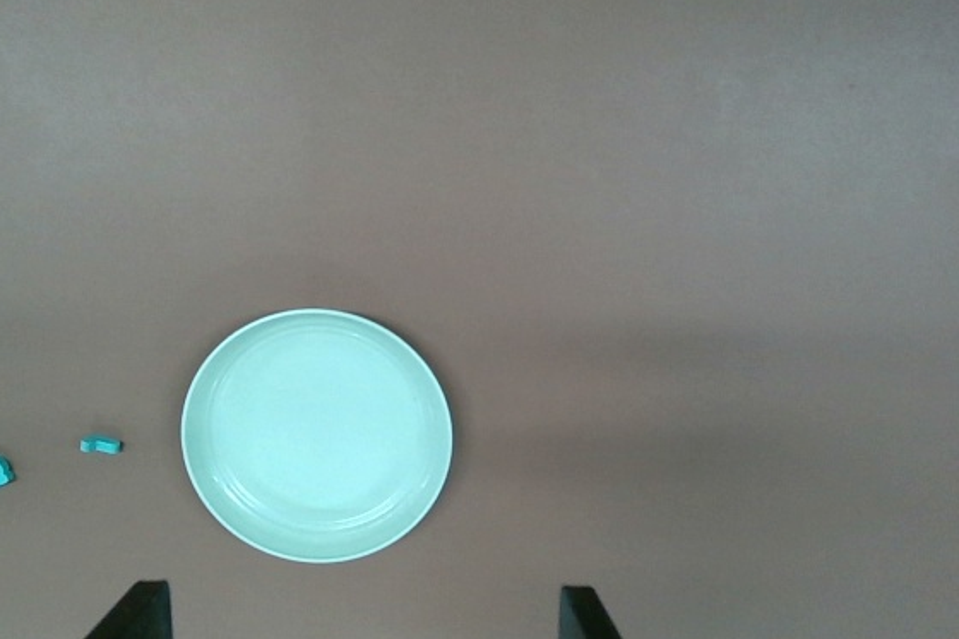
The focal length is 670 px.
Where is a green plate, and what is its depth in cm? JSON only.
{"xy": [319, 435], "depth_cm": 50.6}
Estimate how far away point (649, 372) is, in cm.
50.1
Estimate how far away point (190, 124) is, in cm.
45.6
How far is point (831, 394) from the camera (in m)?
0.507
